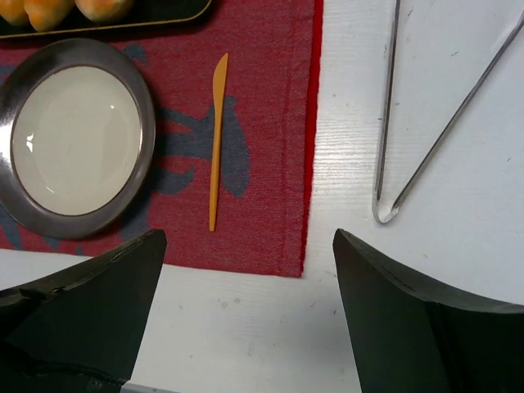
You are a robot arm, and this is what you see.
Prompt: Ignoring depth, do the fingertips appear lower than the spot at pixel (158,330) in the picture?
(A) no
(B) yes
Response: A

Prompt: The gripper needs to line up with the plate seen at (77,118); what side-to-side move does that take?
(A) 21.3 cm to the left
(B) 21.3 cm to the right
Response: A

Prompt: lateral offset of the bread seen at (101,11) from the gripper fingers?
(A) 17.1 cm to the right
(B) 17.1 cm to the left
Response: B

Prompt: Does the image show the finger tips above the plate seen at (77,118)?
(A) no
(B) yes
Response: A

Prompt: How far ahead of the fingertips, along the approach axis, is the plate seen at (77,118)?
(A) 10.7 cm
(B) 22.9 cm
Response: B

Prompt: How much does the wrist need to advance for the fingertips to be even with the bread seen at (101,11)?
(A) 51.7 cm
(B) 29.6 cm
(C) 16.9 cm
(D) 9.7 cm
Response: B

